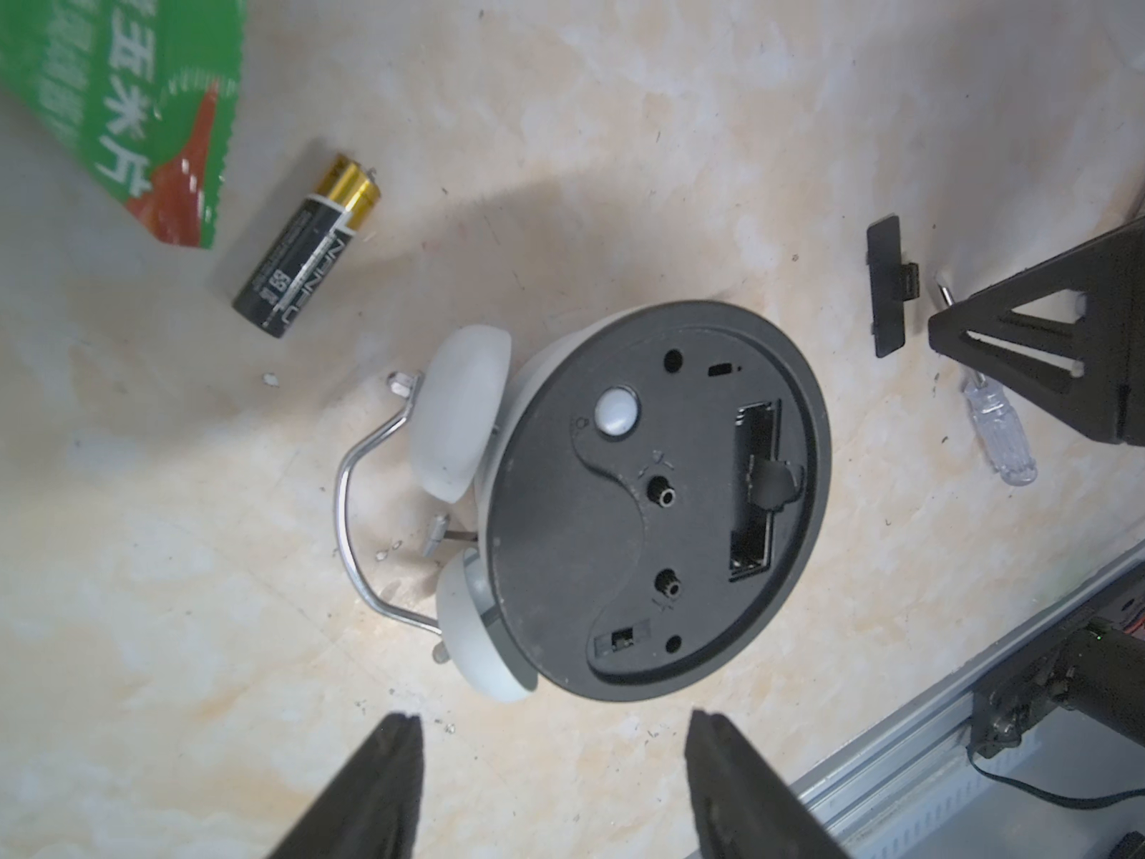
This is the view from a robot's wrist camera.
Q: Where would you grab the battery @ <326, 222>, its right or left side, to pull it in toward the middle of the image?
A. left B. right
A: B.
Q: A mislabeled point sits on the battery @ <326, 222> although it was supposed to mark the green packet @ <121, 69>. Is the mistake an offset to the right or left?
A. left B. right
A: B.
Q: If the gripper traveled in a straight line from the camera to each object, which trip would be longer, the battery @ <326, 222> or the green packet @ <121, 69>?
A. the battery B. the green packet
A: A.
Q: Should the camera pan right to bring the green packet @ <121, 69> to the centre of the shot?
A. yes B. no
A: B.
